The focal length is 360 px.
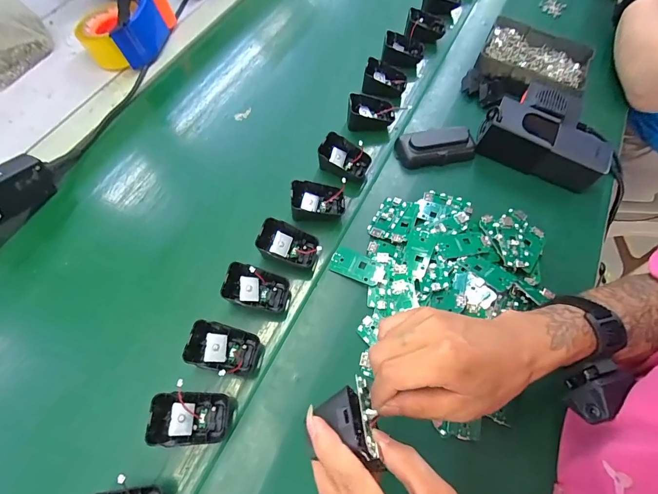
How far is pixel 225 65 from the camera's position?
598 millimetres

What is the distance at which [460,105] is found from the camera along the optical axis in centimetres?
55.4

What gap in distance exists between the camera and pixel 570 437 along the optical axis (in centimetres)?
32.8

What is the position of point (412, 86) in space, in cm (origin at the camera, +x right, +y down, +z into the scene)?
(13.4, -25.6, 56.9)

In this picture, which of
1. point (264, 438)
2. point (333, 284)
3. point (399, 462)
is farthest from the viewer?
point (333, 284)

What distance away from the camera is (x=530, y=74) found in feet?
1.764

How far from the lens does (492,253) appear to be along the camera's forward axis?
1.400 feet

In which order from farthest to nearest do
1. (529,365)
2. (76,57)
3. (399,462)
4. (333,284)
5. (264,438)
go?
(76,57), (333,284), (264,438), (529,365), (399,462)

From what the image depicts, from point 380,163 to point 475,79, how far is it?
0.751ft

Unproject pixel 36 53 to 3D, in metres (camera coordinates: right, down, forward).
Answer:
(-0.485, -0.321, 0.590)

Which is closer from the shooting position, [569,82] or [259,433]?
[259,433]

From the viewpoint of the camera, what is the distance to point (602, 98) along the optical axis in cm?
52.7

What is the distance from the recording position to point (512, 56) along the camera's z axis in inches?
23.06

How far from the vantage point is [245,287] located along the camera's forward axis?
0.396m

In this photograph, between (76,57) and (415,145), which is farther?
(76,57)

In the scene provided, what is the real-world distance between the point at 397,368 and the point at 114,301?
56.1 cm

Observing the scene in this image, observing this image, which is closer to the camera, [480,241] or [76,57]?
[480,241]

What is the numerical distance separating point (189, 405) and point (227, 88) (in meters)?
0.473

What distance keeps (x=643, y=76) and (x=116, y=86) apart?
32.19 inches

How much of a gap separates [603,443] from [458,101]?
0.471 m

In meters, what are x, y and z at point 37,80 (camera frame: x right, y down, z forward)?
(-0.474, -0.269, 0.578)

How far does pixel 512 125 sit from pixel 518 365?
335 millimetres

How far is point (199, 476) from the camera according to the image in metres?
0.337
